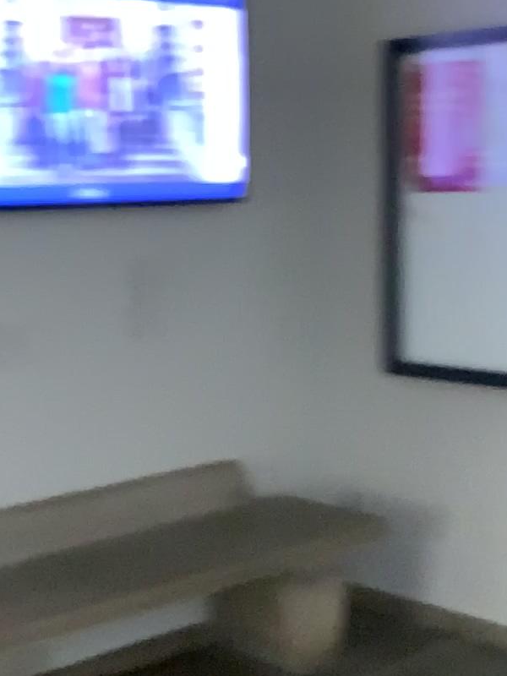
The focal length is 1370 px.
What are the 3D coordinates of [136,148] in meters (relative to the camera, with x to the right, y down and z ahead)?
(-0.35, -0.57, 4.12)

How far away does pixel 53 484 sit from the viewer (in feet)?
13.5

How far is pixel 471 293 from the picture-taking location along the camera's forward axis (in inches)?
177

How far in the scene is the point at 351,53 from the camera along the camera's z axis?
4.80m

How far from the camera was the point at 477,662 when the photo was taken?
432cm

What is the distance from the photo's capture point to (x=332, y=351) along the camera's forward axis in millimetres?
4891

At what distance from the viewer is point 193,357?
4457 mm

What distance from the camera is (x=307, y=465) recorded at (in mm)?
4889

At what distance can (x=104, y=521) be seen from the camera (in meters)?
4.13

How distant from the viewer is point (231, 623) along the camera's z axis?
4370mm
